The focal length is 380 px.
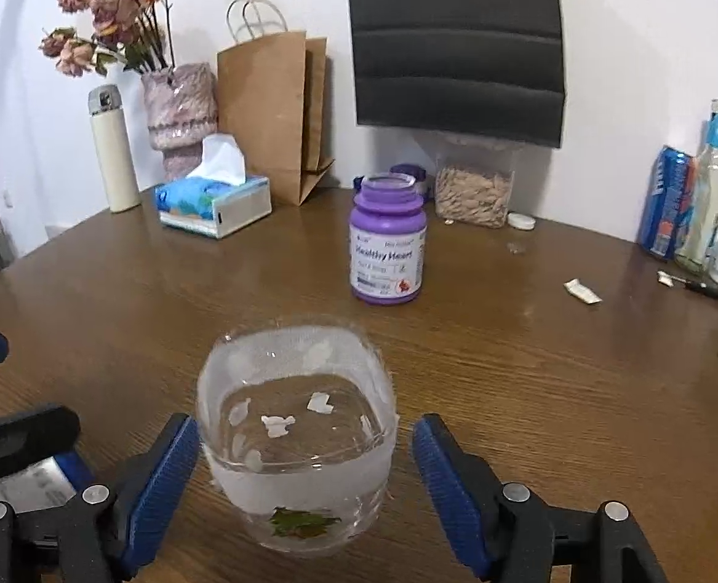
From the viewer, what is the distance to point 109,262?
0.401 m

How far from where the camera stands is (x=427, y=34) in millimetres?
354

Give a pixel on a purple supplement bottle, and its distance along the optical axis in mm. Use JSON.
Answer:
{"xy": [387, 241], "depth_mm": 288}

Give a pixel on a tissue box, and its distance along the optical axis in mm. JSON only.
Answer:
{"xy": [219, 203], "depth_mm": 421}

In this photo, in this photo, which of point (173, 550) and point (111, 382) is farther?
point (111, 382)

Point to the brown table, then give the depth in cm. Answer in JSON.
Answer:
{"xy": [528, 392], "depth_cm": 23.5}

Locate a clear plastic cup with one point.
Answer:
(300, 448)

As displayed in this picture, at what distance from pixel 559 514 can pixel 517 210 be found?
543 millimetres

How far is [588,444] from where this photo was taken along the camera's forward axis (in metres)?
0.194

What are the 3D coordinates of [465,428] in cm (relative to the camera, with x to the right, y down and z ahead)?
(6.6, 8.0, 21.1)

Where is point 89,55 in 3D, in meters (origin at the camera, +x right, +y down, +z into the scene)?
(-0.437, -0.423, 0.430)

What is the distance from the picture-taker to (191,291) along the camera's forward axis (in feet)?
1.116

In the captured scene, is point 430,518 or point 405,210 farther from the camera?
point 405,210

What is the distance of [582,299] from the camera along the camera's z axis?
1.101 ft

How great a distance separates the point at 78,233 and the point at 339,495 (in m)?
0.633

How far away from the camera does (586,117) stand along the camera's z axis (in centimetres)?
43.1

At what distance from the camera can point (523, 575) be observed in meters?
0.050

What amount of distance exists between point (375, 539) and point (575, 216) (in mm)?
539

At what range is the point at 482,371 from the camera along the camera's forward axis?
253 millimetres

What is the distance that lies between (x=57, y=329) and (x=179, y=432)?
12.02 inches

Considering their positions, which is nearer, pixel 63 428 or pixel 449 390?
pixel 63 428
